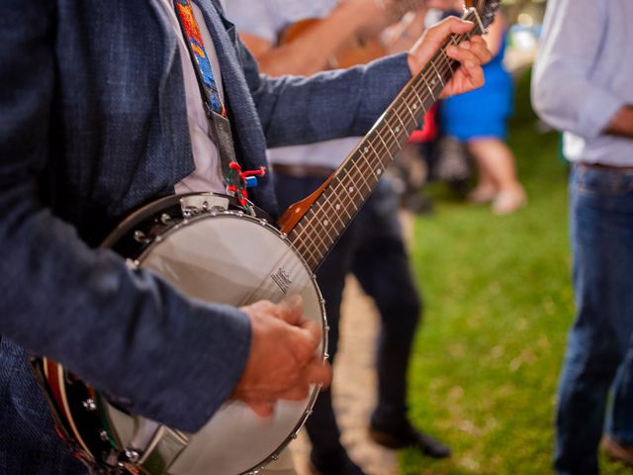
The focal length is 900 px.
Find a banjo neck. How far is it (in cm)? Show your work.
Pixel: (368, 159)
Endpoints: (299, 252), (477, 15)
Size in pixels = √((477 - 299)² + (252 - 15)²) = 296 px
Physical size ≈ 39.7 cm
Distance = focal length · physical size / size in pixels = 900 · 39.7 / 296 = 120.7 cm
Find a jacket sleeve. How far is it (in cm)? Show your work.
Pixel: (324, 99)
Endpoints: (257, 111), (406, 83)
Size in pixels = √((406 - 257)² + (111 - 83)²) = 152 px
Physical size ≈ 21.6 cm
Distance = focal length · physical size / size in pixels = 900 · 21.6 / 152 = 127.9 cm
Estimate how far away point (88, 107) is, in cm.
101.0
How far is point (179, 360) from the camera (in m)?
0.962
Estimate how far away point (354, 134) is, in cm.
129.5
